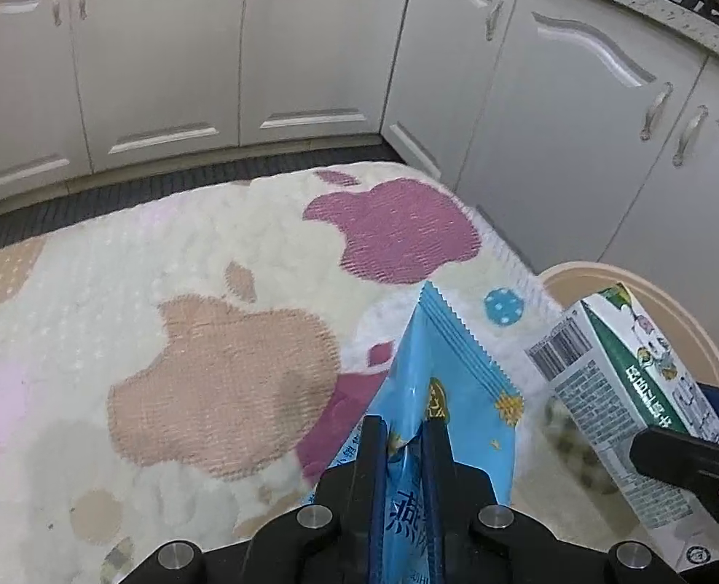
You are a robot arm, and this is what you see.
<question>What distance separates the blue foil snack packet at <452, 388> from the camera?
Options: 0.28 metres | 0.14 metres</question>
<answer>0.14 metres</answer>
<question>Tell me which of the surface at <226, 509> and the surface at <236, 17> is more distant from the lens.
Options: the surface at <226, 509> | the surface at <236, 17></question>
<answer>the surface at <236, 17></answer>
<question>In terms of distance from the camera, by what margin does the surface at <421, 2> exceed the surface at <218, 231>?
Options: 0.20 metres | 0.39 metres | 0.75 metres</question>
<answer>0.75 metres</answer>
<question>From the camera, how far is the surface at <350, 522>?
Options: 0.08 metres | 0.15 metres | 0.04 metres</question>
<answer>0.08 metres</answer>
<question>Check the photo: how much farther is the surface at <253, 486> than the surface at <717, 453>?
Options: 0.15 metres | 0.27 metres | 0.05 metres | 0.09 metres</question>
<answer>0.09 metres</answer>
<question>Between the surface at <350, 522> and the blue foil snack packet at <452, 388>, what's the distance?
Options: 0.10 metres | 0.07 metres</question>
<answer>0.07 metres</answer>
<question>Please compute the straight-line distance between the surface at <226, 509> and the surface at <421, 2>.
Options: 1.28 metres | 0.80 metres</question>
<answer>1.28 metres</answer>
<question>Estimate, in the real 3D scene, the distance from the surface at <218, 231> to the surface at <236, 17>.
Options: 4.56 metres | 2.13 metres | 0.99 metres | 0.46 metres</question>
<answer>0.99 metres</answer>
